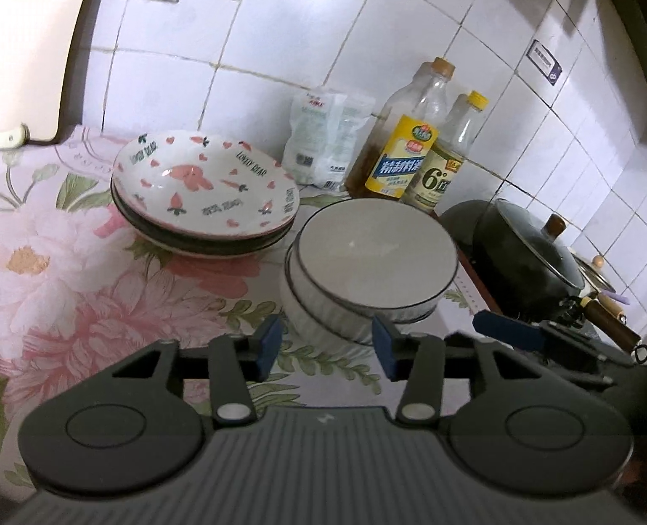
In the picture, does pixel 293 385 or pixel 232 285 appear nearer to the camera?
pixel 293 385

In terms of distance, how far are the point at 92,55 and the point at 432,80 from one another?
1.551 feet

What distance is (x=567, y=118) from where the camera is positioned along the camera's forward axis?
1.643 feet

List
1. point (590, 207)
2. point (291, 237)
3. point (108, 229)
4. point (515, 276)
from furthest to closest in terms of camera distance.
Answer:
1. point (590, 207)
2. point (515, 276)
3. point (291, 237)
4. point (108, 229)

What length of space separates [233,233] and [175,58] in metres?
0.27

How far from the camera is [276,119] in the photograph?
40.6cm

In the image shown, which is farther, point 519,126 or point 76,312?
point 519,126

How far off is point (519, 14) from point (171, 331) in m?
0.66

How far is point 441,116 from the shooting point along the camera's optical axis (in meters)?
0.41

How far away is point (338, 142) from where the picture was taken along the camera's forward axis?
16.38 inches

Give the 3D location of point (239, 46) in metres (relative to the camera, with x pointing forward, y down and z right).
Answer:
(0.322, -0.271, -0.106)

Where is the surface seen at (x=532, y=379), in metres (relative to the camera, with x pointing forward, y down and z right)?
(0.064, 0.031, 0.053)

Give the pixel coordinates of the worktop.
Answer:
[47, 257]

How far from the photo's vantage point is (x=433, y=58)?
0.38 metres

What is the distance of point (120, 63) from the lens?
0.924 ft

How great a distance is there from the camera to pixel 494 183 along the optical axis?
0.59m

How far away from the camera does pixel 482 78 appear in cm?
41.7

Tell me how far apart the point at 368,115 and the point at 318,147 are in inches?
3.62
